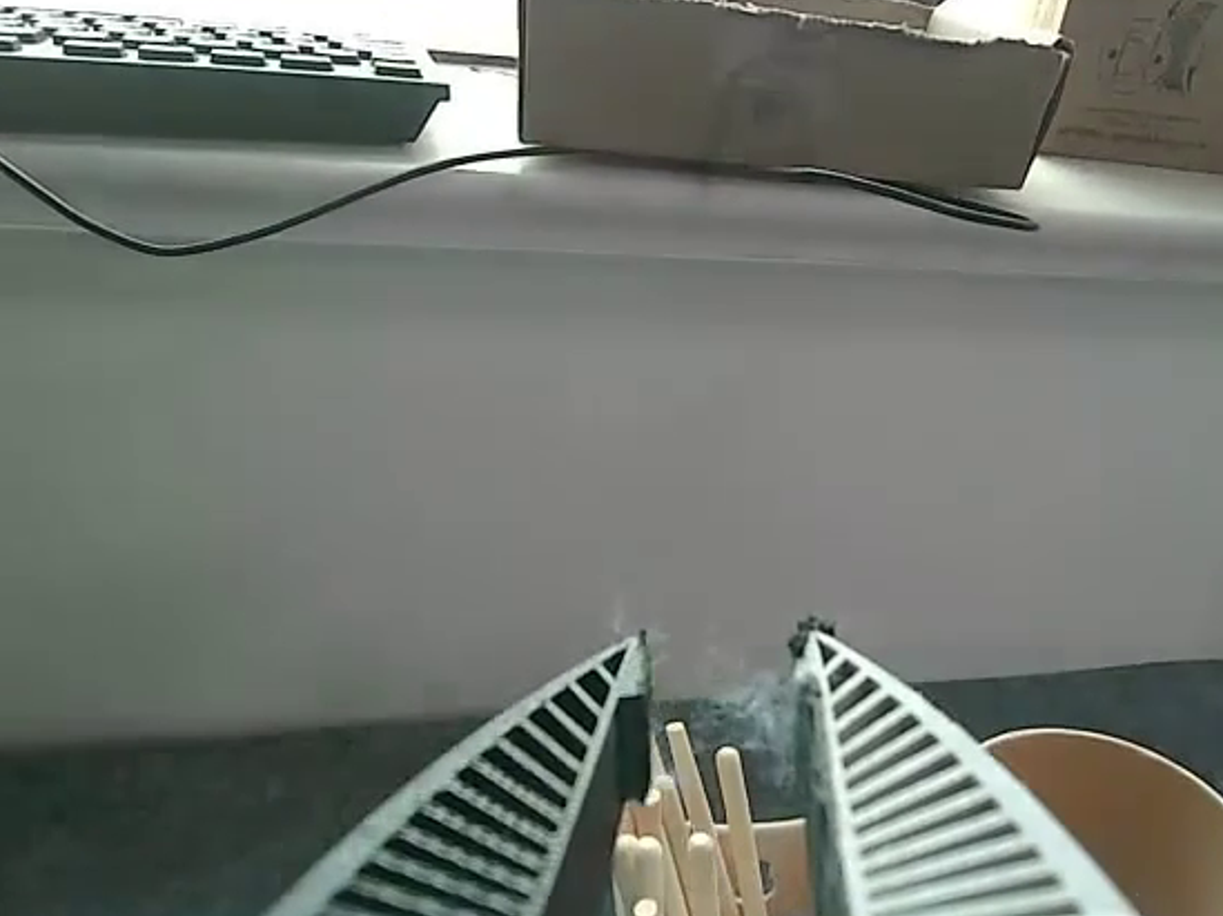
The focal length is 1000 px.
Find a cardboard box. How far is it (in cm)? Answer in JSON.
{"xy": [787, 79], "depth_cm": 33.2}
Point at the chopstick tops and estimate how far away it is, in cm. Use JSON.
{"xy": [689, 885], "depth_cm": 21.9}
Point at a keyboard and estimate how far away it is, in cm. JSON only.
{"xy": [210, 70], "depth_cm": 30.6}
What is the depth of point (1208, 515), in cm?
52.9
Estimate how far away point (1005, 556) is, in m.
0.514
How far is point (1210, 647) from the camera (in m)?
0.584
